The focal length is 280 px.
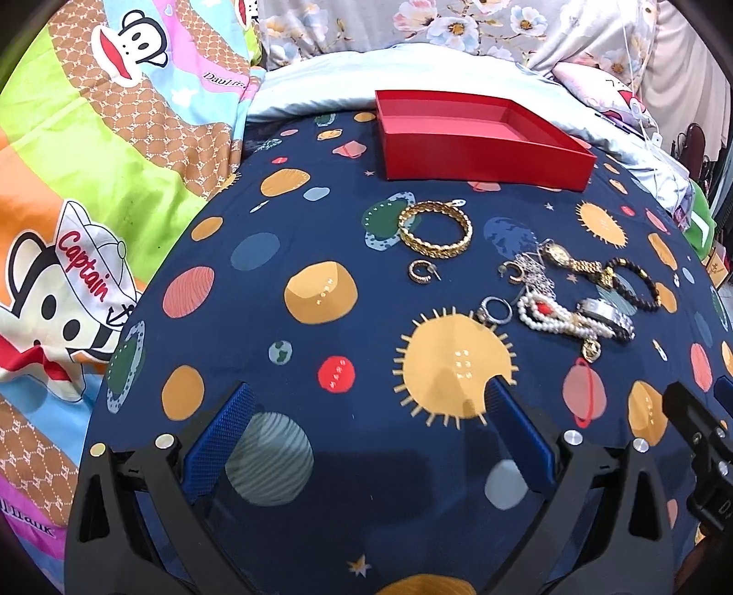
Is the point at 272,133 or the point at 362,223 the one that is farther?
the point at 272,133

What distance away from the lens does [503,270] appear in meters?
0.178

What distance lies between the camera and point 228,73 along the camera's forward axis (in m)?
0.439

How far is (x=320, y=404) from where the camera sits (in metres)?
0.133

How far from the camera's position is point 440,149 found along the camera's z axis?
23.0 cm

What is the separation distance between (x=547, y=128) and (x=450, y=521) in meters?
0.447

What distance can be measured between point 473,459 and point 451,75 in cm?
82.5

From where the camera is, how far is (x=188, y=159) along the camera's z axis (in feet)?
1.025

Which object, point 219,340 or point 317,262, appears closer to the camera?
point 219,340

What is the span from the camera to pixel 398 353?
14.8 cm

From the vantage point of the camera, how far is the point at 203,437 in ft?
0.226

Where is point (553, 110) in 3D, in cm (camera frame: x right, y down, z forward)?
(40.7, -41.0, 41.0)

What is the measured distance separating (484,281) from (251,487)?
7.20 inches

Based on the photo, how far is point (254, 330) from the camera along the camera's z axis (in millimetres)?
161

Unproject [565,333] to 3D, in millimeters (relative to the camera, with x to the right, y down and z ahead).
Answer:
(127, 23, 146)

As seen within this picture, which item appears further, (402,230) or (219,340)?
(402,230)

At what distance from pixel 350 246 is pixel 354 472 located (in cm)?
14.8
